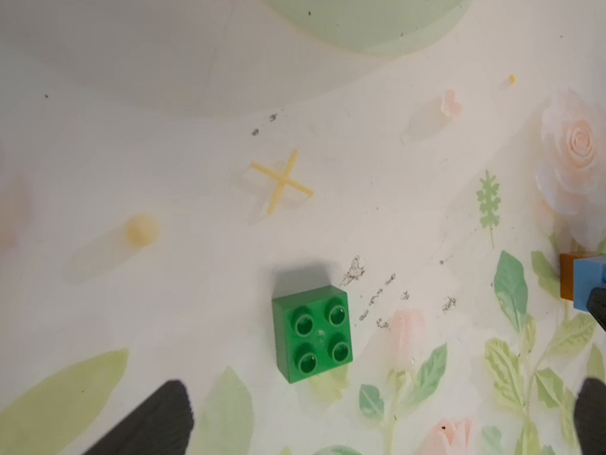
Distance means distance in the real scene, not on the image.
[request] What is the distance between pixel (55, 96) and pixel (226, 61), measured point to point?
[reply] Straight line: 0.065 metres.
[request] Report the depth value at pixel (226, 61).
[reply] It's about 0.190 metres away.
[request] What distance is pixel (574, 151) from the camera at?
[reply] It's 0.274 metres away.
